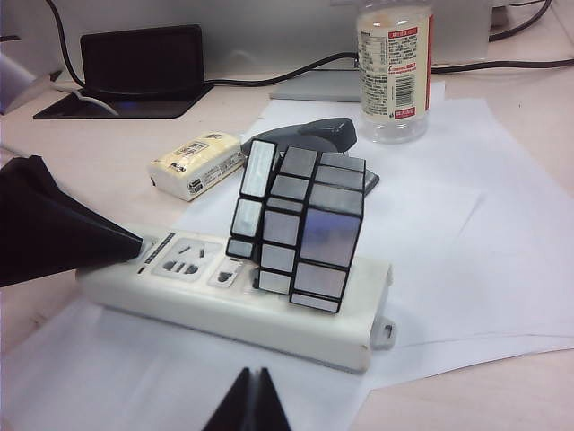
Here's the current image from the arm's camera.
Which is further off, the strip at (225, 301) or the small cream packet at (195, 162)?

the small cream packet

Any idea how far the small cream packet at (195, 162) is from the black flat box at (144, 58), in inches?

13.5 inches

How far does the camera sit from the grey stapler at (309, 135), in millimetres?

334 millimetres

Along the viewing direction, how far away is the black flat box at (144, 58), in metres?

0.623 metres

